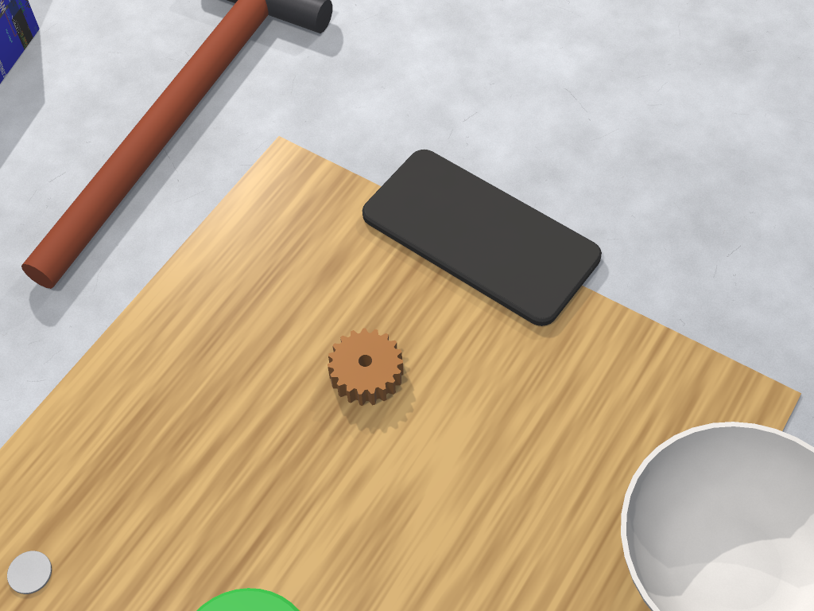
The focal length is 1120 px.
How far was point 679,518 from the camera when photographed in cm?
65.5

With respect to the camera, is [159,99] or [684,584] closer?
[684,584]

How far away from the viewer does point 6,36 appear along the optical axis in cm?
84.8

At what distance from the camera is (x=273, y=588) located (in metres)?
0.64

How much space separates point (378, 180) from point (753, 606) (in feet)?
1.23

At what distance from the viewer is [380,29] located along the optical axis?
880 mm

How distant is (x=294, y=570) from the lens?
64.8 cm

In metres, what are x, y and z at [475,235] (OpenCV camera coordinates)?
(0.047, -0.047, 0.761)

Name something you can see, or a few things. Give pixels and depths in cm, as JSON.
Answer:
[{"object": "gear", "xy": [366, 367], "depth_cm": 70.1}]

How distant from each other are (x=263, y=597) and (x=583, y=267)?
0.33 m

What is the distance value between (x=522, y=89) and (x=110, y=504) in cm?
42.2

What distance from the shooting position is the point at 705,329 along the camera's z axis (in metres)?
0.73

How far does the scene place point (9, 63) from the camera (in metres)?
0.86

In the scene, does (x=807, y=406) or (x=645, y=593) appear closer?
(x=645, y=593)

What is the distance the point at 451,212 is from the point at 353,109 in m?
0.13

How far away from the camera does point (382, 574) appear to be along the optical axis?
25.44 inches

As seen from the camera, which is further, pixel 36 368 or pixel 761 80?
pixel 761 80

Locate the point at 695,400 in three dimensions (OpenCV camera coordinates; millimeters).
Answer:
(180, 59, 701)
